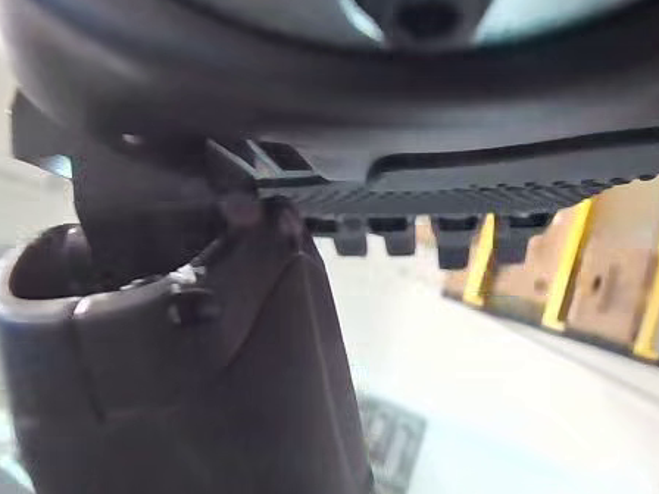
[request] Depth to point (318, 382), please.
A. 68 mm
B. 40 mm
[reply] A
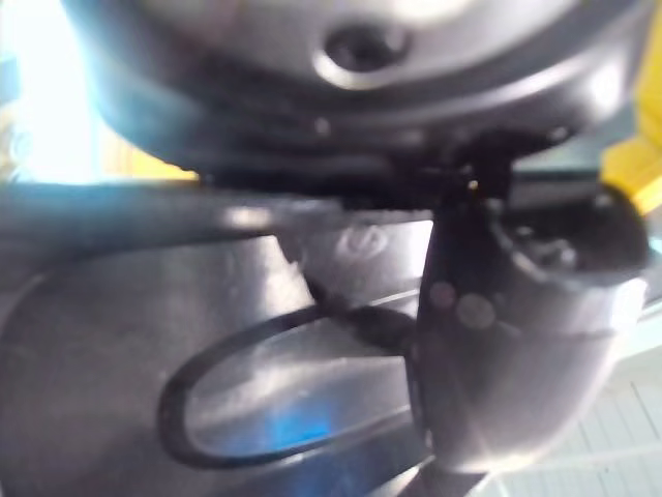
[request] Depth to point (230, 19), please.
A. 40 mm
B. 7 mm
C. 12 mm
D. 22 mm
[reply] A
